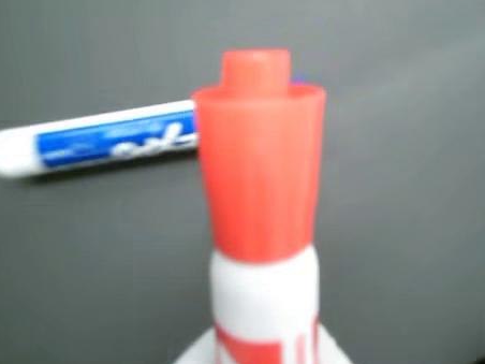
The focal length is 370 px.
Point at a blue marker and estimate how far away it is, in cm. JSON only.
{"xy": [89, 141], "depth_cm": 12.8}
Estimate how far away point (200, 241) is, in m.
0.143
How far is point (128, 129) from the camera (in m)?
0.125
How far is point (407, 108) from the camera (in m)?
0.131
